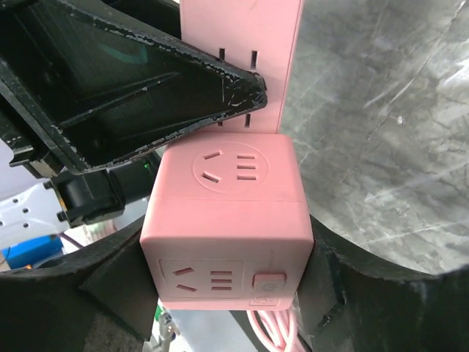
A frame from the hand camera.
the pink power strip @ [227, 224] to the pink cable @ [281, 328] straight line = 24.3 cm
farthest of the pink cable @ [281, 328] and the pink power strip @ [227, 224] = The pink cable
